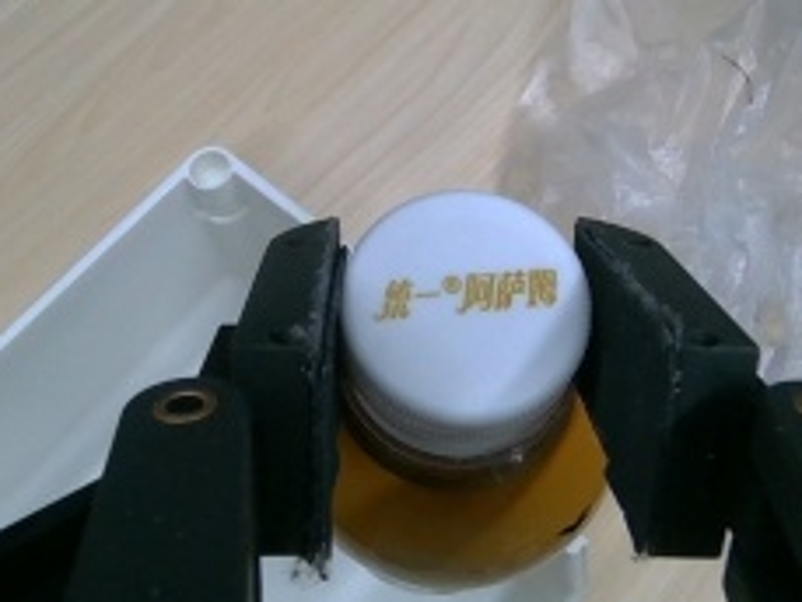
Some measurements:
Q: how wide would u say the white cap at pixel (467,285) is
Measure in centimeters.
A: roughly 2.8cm
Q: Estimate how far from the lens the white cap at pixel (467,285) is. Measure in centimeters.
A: roughly 8.9cm
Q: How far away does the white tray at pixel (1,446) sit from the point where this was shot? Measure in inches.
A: roughly 11.6in
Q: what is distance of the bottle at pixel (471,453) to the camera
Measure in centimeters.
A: roughly 8.6cm
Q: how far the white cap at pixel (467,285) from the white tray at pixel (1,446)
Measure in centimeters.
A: roughly 27.3cm
